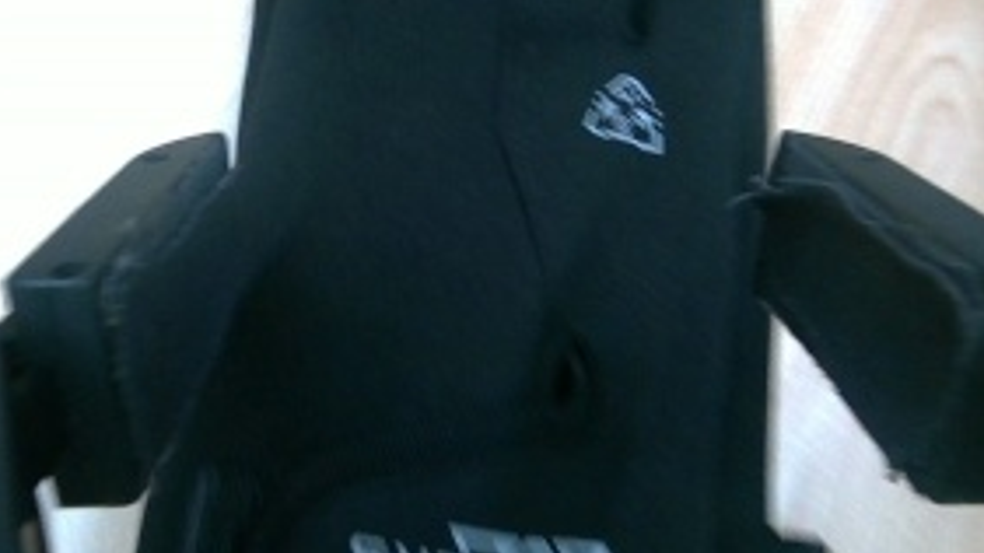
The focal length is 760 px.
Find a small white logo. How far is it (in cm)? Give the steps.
Position in the image: (621, 113)
Edge pixels: (592, 98), (662, 122)
Size in the image = √((662 - 592)² + (122 - 98)²) = 74 px
Real size ≈ 1.5 cm
Distance from the camera = focal length × real size / size in the image = 760 × 1.5 / 74 = 15.4 cm
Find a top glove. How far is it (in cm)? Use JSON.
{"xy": [492, 124], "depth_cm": 15.4}
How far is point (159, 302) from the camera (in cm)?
7.9
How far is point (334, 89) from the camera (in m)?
0.153
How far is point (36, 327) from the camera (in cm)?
7.0
